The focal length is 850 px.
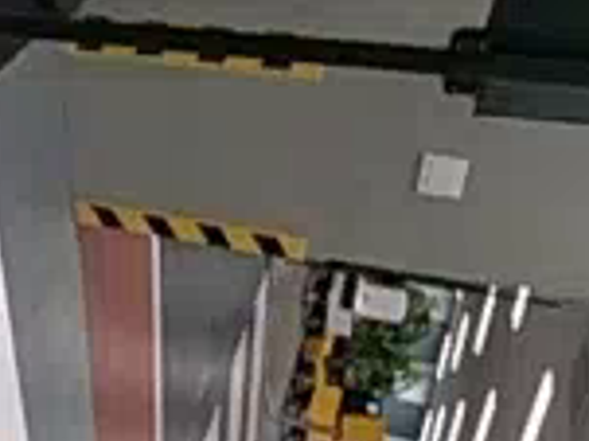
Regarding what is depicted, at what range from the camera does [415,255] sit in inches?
106.88

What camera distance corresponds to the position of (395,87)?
2.472 m

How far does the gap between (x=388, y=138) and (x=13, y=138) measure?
1072mm

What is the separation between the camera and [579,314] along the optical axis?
7.275 m

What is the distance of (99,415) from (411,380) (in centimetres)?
827.1

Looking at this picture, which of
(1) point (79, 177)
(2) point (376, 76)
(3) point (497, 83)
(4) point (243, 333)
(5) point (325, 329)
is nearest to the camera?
(3) point (497, 83)

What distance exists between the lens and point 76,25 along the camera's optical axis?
1705mm

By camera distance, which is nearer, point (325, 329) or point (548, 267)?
point (548, 267)

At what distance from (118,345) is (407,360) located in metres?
8.062

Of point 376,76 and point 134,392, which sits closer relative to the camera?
point 376,76

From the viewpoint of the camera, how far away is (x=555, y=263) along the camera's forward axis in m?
2.649

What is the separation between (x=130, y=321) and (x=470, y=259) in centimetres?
168.0

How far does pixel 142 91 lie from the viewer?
260.1cm

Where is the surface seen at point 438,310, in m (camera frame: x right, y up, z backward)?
(1.779, -1.173, -11.411)

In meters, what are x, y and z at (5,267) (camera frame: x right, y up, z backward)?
(-0.850, -0.136, -2.387)

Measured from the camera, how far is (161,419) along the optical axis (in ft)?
14.976

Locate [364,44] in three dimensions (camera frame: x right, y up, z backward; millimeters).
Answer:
(119, 323, -1640)

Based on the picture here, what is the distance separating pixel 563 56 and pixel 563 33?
43 millimetres

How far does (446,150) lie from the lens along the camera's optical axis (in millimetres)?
2536

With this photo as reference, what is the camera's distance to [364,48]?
163.9 centimetres

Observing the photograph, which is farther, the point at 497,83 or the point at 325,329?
the point at 325,329

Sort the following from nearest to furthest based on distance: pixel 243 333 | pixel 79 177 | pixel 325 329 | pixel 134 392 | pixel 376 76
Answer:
pixel 376 76 → pixel 79 177 → pixel 134 392 → pixel 243 333 → pixel 325 329

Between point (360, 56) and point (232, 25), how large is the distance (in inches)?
39.25
